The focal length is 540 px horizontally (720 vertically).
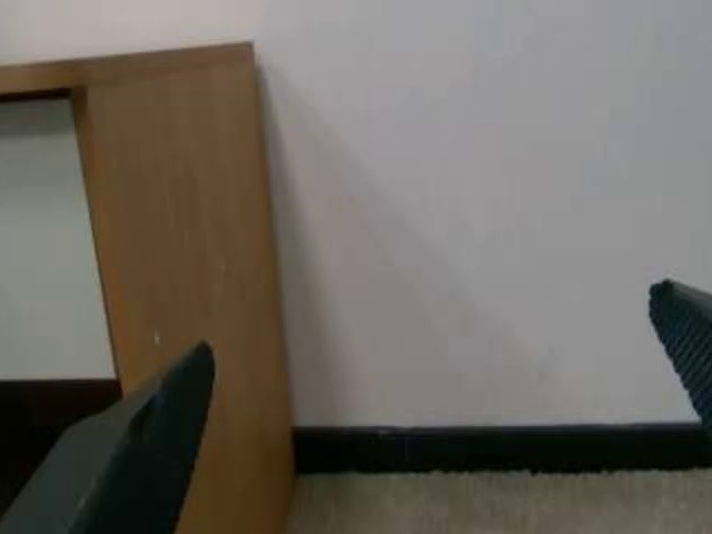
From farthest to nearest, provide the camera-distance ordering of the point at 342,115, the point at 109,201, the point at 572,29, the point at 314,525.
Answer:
the point at 314,525 > the point at 342,115 > the point at 572,29 > the point at 109,201

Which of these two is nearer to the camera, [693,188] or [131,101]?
[131,101]

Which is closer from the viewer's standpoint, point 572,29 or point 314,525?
point 572,29

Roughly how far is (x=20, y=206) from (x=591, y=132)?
0.546m

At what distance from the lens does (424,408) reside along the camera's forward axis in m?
0.731

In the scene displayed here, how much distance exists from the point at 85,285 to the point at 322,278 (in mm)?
355

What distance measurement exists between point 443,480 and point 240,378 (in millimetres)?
310

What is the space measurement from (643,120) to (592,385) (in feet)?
0.842

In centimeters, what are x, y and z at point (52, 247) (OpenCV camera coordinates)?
(-20.1, -1.0, 37.5)

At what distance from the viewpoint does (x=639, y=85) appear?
573mm

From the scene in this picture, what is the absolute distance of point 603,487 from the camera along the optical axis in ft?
2.247

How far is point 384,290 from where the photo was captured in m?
0.695

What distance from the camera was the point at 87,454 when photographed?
0.094m

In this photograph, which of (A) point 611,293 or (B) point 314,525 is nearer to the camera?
(A) point 611,293

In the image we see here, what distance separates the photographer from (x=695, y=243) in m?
0.605

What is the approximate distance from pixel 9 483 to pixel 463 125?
0.613 metres

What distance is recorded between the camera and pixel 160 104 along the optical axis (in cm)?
43.7

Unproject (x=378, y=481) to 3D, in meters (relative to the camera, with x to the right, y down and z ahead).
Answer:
(0.034, 0.225, 0.764)

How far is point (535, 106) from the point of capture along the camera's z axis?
60.0 cm

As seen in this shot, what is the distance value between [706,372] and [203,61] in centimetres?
48.9

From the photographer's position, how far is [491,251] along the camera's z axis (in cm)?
65.5

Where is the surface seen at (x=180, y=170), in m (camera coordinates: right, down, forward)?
(-0.147, -0.061, 0.468)

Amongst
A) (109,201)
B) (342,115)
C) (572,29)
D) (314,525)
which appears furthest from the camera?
(314,525)
